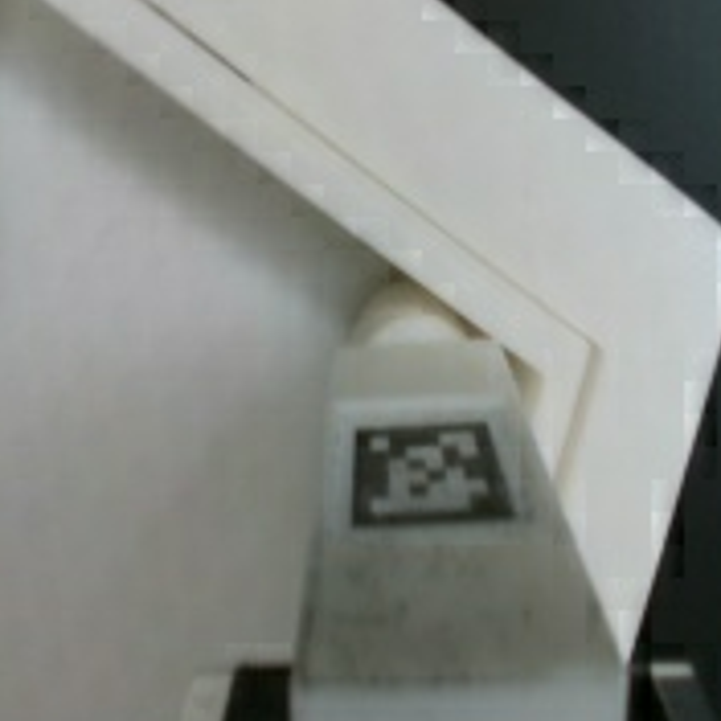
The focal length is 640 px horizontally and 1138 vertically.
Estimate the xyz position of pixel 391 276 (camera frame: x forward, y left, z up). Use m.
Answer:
(0.144, -0.007, 0.011)

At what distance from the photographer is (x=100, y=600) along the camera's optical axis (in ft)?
0.511

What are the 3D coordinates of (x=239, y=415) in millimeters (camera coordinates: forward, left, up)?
(149, 28, -7)

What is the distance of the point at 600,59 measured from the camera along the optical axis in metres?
0.139

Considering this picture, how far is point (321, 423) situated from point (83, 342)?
0.177ft

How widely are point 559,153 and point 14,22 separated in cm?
11.3

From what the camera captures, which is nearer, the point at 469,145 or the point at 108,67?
the point at 469,145

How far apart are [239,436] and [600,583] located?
8.0cm

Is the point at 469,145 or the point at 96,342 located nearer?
the point at 469,145

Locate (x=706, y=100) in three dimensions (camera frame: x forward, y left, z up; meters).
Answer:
(0.139, -0.076, 0.032)

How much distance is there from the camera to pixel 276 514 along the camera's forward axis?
0.152 metres

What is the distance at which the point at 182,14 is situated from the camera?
0.373 feet

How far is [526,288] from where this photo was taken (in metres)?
0.117

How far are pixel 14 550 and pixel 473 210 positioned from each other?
0.115m

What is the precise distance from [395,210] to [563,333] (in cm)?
3.3

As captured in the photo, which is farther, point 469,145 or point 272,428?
point 272,428

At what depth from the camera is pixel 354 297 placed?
145 mm

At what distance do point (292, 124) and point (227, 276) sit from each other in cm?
3.7

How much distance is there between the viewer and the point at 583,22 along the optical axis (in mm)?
138

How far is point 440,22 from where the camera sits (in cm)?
11.2

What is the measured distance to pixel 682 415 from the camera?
0.118 meters
